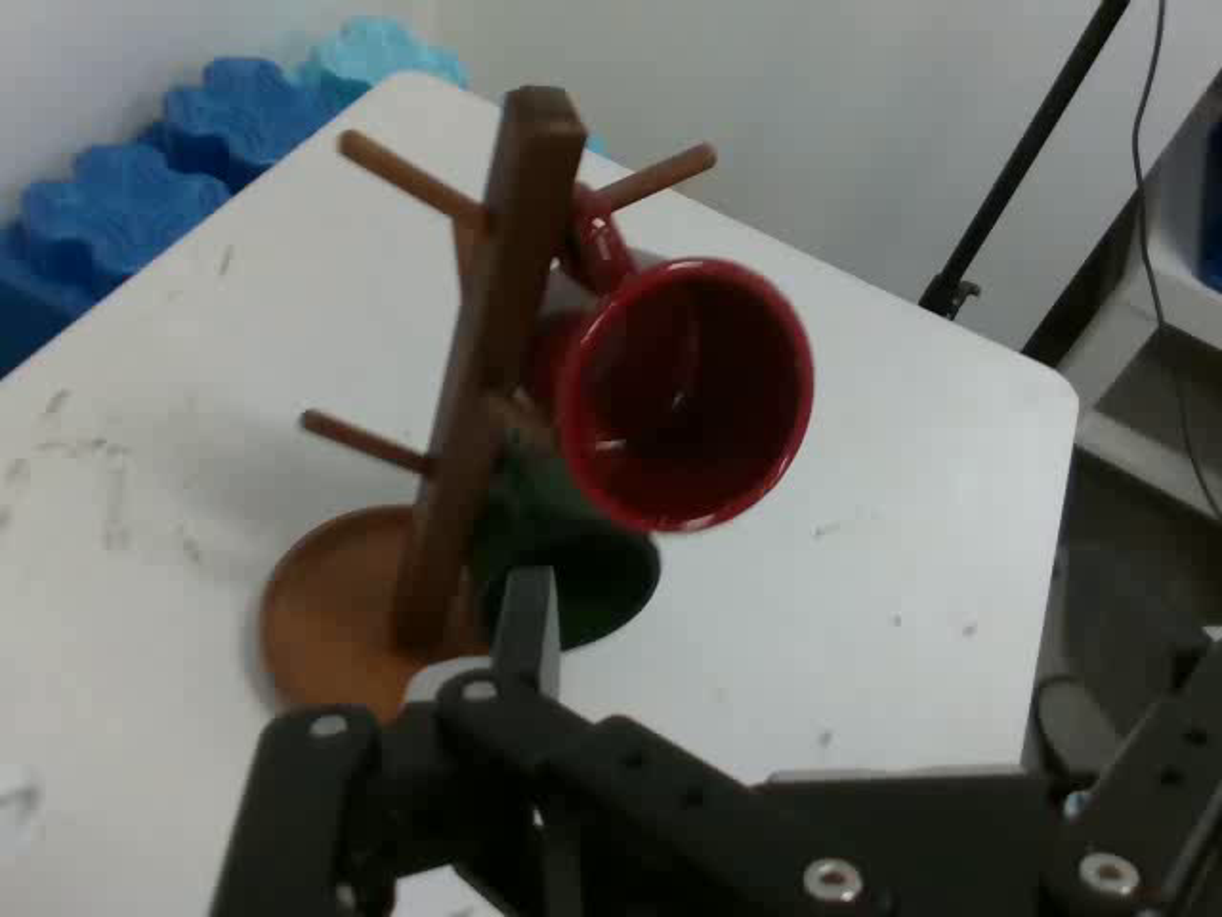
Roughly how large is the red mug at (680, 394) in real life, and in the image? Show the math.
Physical size ≈ 10.1 cm
Opposite edges: (542, 324), (794, 452)
Size in the image = sqrt((794 - 542)^2 + (452 - 324)^2) = 283 px
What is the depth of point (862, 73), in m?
1.128
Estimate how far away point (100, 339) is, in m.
0.648
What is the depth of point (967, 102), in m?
1.112
